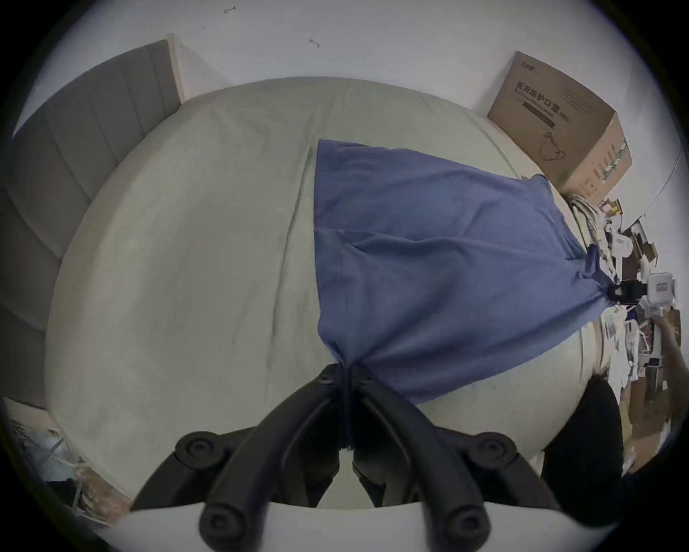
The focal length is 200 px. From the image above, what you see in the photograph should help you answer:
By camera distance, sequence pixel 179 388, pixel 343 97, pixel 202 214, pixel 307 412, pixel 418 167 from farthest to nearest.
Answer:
pixel 343 97, pixel 418 167, pixel 202 214, pixel 179 388, pixel 307 412

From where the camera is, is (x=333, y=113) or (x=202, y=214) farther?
(x=333, y=113)

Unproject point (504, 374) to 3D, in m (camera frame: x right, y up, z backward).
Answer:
(0.169, -0.103, -0.156)

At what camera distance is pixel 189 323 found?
141 millimetres

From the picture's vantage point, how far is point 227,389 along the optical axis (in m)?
0.123

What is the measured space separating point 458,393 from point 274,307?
0.180 m

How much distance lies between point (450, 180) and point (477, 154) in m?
0.252

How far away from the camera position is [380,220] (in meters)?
0.202

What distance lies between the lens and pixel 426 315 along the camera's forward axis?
0.156 meters

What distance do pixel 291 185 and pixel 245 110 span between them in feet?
1.177

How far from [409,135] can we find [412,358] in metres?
0.399

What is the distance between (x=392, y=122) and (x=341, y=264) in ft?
1.275

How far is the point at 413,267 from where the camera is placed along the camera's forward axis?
0.580 ft

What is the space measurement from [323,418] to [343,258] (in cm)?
13.2

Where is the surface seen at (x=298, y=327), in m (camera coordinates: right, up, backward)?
(-0.036, -0.039, -0.152)

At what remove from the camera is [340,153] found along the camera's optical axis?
0.829ft

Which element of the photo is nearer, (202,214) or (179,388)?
(179,388)

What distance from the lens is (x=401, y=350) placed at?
14.4 cm

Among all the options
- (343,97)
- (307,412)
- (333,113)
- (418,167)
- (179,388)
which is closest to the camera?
(307,412)

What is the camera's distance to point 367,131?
314 mm

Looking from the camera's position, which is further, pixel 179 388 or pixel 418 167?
pixel 418 167

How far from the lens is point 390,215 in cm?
20.6

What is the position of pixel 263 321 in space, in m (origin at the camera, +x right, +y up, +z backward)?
(-0.064, -0.035, -0.151)
